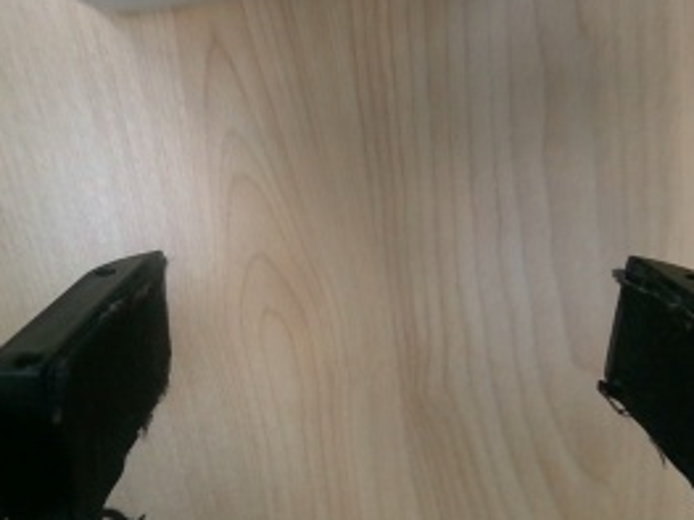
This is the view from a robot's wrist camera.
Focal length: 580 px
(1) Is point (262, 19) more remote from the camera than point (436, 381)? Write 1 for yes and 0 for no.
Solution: 0
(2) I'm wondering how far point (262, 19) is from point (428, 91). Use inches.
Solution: about 2.5 in
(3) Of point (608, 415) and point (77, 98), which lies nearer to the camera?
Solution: point (77, 98)
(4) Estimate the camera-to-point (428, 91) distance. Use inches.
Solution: about 8.0 in
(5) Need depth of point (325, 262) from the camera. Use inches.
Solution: about 8.5 in
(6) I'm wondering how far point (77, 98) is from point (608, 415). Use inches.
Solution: about 9.5 in
